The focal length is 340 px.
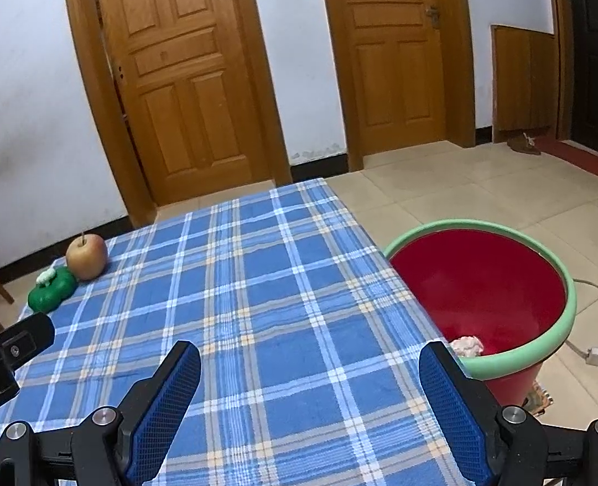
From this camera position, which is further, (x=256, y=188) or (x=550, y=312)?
(x=256, y=188)

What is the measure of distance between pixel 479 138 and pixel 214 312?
7.952ft

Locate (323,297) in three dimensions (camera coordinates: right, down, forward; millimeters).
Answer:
(24, 54, 337)

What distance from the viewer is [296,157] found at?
6.351 ft

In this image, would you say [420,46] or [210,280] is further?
[420,46]

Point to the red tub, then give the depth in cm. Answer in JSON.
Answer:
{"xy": [485, 286], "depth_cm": 44.5}

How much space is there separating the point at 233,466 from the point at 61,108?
1.95 m

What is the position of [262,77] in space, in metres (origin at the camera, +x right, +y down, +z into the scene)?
(-0.199, -0.875, 1.656)

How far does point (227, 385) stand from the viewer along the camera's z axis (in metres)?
0.26

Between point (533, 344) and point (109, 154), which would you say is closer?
point (533, 344)

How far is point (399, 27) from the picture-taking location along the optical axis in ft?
6.01

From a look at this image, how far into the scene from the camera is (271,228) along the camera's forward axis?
0.47 m

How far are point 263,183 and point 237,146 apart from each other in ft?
0.95

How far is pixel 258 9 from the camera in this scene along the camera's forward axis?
145.2 centimetres

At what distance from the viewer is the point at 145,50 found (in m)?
1.64

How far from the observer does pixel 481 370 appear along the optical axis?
9.54 inches

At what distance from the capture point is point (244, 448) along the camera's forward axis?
211 millimetres

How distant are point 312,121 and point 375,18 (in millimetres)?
833
